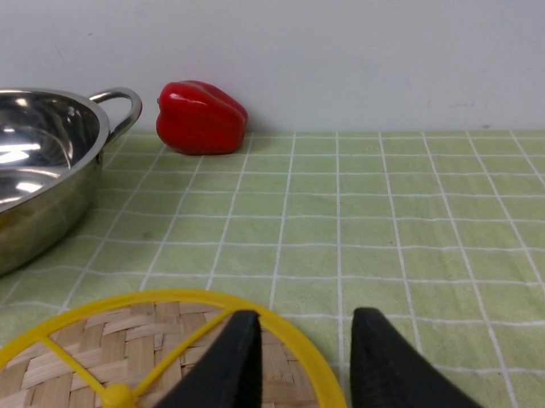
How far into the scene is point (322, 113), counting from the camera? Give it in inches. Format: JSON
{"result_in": 20}

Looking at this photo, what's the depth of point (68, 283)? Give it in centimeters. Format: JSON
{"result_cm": 35}

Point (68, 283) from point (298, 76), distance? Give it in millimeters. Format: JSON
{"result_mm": 282}

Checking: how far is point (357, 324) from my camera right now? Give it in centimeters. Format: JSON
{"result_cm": 11}

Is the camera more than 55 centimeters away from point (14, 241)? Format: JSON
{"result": false}

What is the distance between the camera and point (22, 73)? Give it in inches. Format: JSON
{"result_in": 21}

